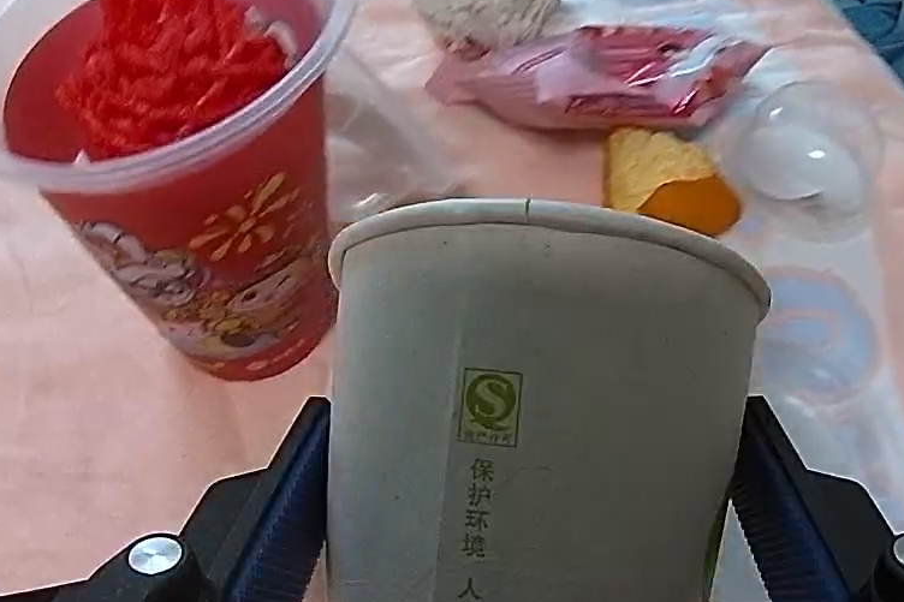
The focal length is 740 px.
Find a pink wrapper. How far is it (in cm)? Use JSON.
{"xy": [582, 79], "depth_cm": 24.3}
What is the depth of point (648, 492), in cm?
8.5
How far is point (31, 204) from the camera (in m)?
0.237
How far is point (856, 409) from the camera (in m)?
0.222
